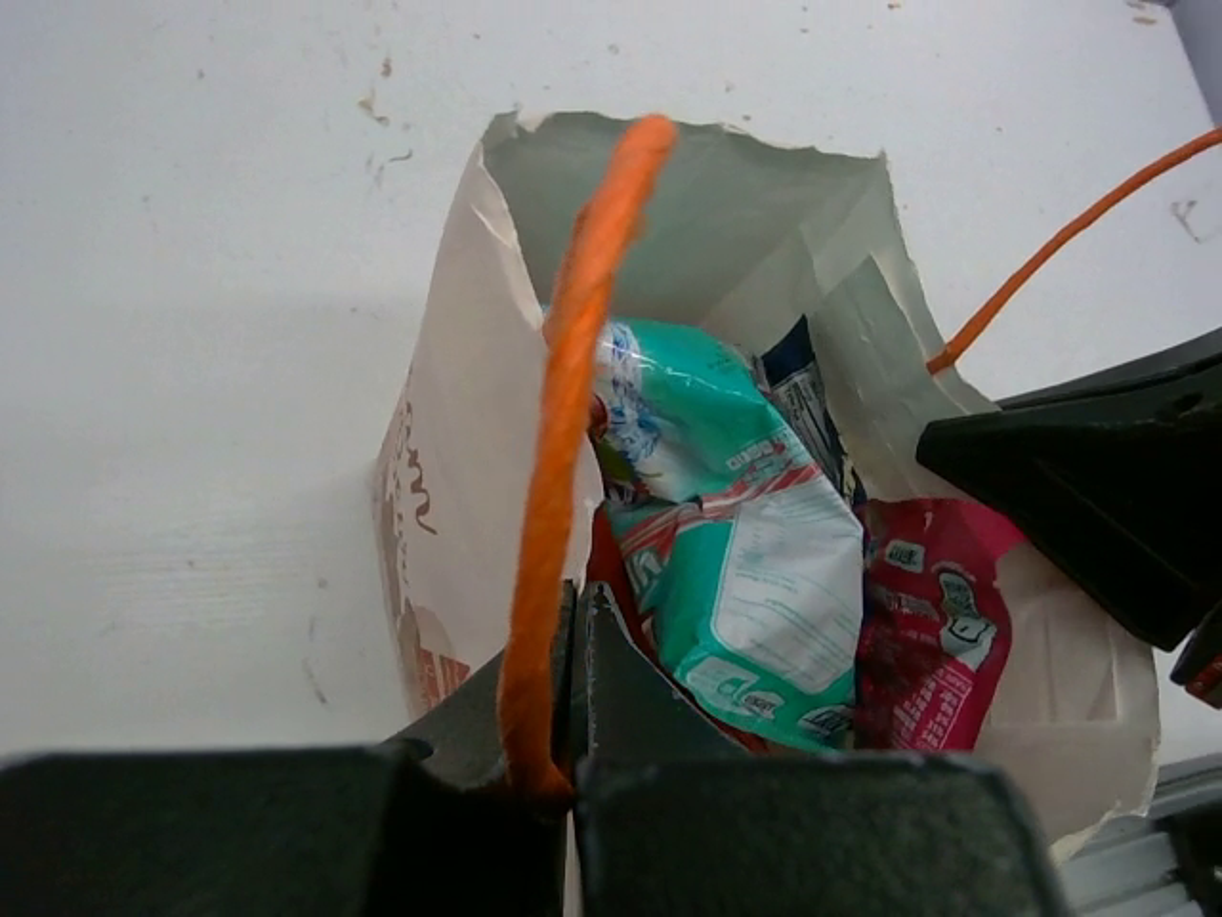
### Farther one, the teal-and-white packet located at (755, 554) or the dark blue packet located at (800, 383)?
the dark blue packet

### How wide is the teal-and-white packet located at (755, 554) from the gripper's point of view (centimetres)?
5.9 cm

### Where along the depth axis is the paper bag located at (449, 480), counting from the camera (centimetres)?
19.0 cm

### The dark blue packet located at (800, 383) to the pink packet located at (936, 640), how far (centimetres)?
9.1 cm

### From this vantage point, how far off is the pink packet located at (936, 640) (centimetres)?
21.7 cm

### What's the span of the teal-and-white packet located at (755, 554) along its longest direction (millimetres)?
111 mm

